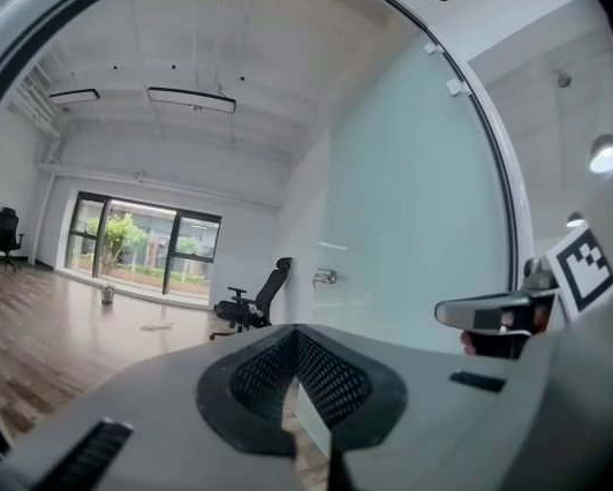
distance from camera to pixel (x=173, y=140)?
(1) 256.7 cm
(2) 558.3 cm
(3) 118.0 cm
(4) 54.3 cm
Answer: (1)
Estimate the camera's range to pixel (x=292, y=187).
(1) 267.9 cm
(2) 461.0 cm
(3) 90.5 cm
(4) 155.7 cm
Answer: (1)
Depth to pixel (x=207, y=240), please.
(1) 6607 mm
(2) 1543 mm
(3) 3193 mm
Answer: (3)
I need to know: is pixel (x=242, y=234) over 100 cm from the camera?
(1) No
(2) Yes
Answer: (2)
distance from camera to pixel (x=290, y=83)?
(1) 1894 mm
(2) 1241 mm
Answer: (1)
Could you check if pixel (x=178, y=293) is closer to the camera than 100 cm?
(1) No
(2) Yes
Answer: (1)
